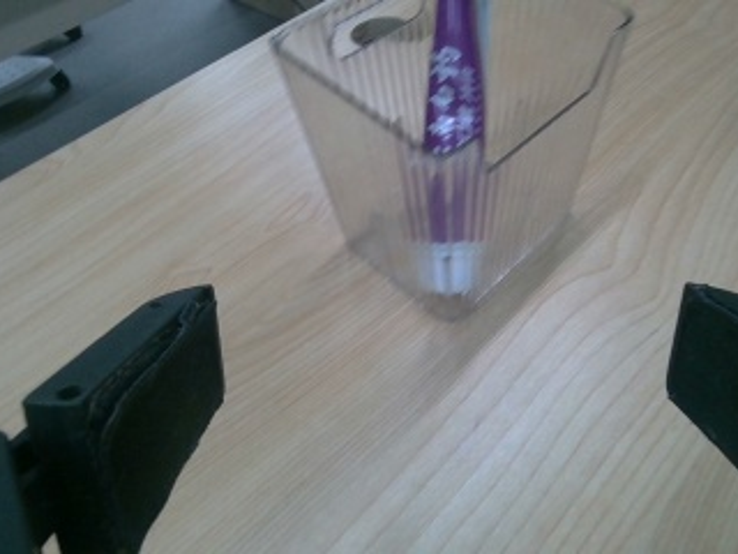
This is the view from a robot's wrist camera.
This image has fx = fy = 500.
What's the depth to the spot at (379, 439)? 0.208 m
What's the spatial distance between the spot at (515, 495) and the spot at (582, 245)? 0.128 m
At what distance from the camera does the spot at (716, 26) appear? 0.350 m
Of the spot at (736, 439) and the spot at (515, 495), which lies nearer to the camera? the spot at (736, 439)
